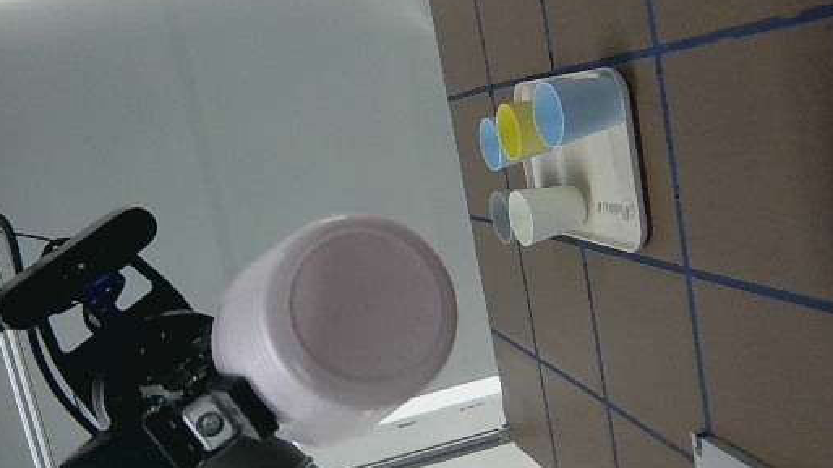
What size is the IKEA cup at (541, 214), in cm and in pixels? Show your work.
Physical span ~ 9.9 cm
Opposite edges: (511, 220), (586, 207)
Span in the image = sqrt((586 - 511)**2 + (220 - 207)**2) = 76 px
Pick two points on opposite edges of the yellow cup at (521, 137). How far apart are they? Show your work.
Physical span ~ 7.1 cm
Opposite edges: (509, 104), (528, 156)
Span in the image = sqrt((528 - 509)**2 + (156 - 104)**2) = 55 px
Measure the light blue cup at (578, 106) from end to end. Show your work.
Physical span ~ 9.4 cm
Opposite edges: (536, 117), (620, 96)
Span in the image = sqrt((620 - 536)**2 + (117 - 96)**2) = 87 px
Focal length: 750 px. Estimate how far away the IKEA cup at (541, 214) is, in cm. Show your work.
Distance = focal length * physical span / span in the image = 750 * 9.9 / 76 = 97.7 cm
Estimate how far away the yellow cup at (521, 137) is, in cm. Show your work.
Distance = focal length * physical span / span in the image = 750 * 7.1 / 55 = 96.8 cm
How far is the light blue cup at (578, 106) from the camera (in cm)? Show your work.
Distance = focal length * physical span / span in the image = 750 * 9.4 / 87 = 81.0 cm
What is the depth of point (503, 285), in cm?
140.8
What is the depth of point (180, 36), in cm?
187.4
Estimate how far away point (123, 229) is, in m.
0.38
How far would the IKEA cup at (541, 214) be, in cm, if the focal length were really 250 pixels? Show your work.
Distance = focal length * physical span / span in the image = 250 * 9.9 / 76 = 32.6 cm
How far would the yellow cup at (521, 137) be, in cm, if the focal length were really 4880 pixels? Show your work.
Distance = focal length * physical span / span in the image = 4880 * 7.1 / 55 = 630.0 cm
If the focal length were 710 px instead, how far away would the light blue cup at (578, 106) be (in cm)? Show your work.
Distance = focal length * physical span / span in the image = 710 * 9.4 / 87 = 76.7 cm
